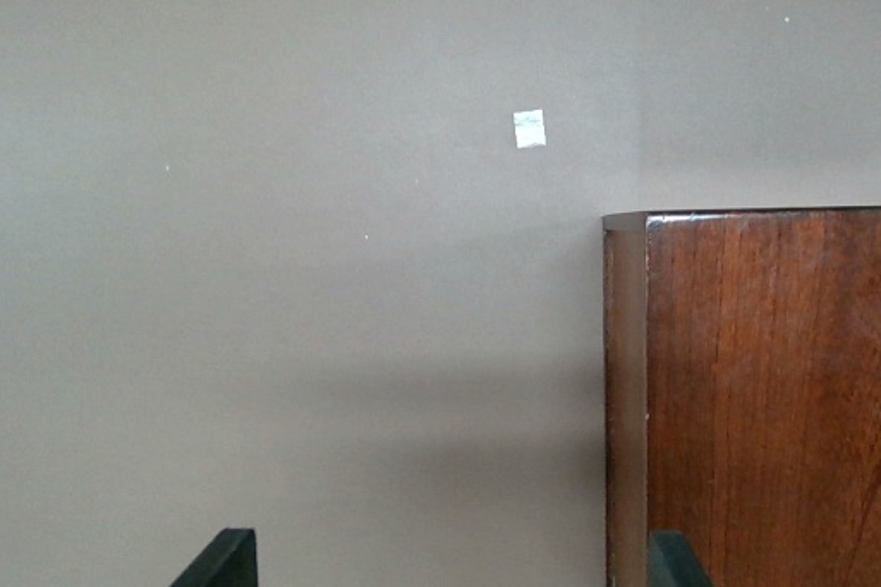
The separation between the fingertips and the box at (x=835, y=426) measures two hundred seventy-nine millimetres.
